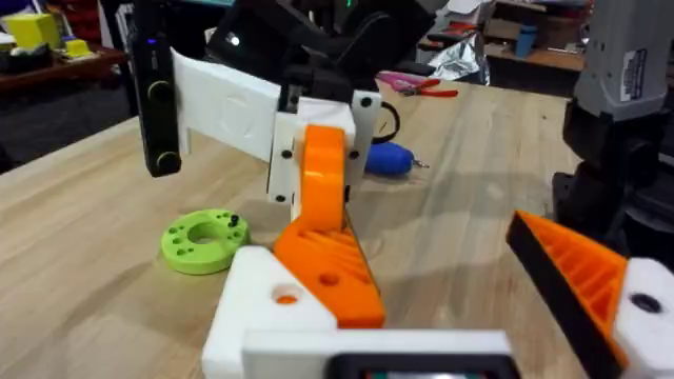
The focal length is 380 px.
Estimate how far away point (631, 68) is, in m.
0.325
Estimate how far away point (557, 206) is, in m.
0.474
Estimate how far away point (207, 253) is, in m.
0.379
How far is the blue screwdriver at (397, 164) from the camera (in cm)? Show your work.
Physical size: about 4.2 cm
Endpoints: (397, 144), (397, 175)
Size in the image = 175 - 144 = 31 px
Depth = focal length * physical size / size in the image = 380 * 4.2 / 31 = 51.5 cm
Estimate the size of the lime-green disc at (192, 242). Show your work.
Physical size: about 8.6 cm
Endpoints: (161, 242), (248, 242)
Size in the image = 248 - 161 = 87 px
